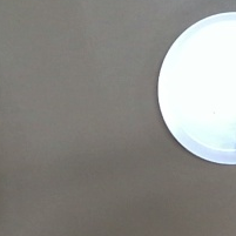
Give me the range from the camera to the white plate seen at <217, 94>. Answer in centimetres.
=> 56.8 centimetres
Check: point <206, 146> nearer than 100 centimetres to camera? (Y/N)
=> Y
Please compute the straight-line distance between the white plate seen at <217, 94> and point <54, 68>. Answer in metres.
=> 0.208 metres
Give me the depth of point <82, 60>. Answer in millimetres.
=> 595 millimetres
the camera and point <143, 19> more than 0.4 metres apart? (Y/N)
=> Y
